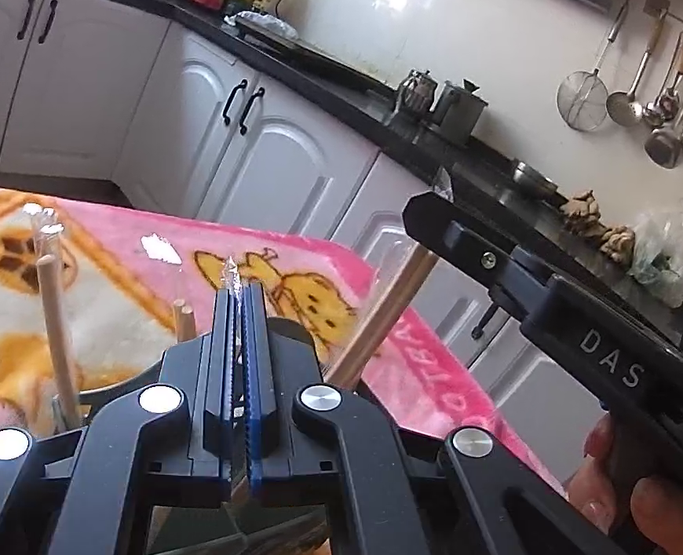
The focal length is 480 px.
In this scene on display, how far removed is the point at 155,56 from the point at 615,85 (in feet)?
4.431

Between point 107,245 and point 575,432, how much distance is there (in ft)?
2.575

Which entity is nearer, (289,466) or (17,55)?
(289,466)

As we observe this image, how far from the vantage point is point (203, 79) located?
1.178 metres

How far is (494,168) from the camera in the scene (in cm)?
123.8

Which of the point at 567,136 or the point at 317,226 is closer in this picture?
the point at 317,226

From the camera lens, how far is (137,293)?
1.371ft

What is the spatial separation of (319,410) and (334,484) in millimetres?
13

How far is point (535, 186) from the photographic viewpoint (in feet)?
3.620

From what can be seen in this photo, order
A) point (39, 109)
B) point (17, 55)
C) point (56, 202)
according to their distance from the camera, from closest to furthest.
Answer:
1. point (56, 202)
2. point (17, 55)
3. point (39, 109)

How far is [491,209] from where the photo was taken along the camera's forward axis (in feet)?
2.602

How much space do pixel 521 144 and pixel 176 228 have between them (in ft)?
3.507

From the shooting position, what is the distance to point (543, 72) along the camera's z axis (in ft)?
3.953

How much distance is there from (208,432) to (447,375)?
55.2cm

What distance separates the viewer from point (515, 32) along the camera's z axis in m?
1.228

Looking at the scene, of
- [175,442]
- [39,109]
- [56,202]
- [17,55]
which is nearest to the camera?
[175,442]

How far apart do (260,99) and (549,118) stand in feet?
2.627

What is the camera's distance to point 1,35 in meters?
0.874

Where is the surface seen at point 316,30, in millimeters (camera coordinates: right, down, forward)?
(-62, -892, 1604)

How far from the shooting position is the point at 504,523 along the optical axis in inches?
2.30

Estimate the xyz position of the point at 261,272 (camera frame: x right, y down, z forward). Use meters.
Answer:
(-0.095, -0.005, 0.572)

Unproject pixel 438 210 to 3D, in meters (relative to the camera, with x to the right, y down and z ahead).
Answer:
(0.036, -0.023, 0.173)

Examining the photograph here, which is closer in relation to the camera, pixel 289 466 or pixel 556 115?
pixel 289 466
